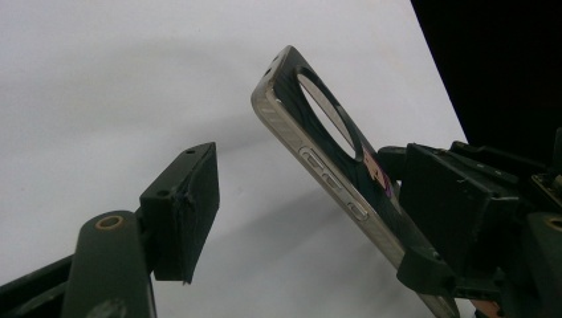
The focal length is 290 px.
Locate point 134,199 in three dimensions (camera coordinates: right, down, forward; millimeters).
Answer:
(-82, 22, 160)

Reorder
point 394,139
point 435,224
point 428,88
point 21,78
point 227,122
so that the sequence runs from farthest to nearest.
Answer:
point 428,88 > point 394,139 > point 227,122 > point 21,78 > point 435,224

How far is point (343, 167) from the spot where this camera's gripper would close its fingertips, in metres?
0.019

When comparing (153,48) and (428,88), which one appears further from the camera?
(428,88)

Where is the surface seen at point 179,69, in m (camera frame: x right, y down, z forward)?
(-0.069, -0.061, 0.195)

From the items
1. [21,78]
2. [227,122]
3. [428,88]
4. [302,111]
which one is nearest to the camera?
[302,111]

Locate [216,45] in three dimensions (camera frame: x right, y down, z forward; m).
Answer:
(-0.049, -0.086, 0.217)

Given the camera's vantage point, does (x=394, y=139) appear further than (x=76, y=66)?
Yes

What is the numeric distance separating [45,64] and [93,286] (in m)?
0.157

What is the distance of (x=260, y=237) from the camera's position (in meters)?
0.200

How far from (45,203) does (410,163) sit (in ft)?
0.538

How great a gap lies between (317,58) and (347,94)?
0.158ft

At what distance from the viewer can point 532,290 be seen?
0.062 metres

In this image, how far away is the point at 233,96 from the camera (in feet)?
0.706

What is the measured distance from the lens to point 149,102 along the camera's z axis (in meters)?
0.177

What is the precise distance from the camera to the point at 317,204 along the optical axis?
237 mm

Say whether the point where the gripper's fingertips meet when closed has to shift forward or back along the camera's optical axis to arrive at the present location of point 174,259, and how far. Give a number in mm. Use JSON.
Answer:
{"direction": "back", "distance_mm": 42}

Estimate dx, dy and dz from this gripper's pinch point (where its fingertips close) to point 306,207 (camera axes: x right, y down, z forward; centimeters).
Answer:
(1.1, 3.7, 11.8)

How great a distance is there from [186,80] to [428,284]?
7.20 inches

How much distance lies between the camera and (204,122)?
0.644 feet

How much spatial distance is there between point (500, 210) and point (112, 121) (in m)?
0.179

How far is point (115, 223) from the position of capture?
66 mm

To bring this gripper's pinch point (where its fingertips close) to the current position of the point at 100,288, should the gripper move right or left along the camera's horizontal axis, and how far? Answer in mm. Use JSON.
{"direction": "left", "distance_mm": 40}

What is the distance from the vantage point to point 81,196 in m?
0.146

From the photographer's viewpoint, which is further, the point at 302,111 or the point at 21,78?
the point at 21,78

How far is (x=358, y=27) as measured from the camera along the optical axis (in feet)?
1.115

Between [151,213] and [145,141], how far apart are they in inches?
4.68
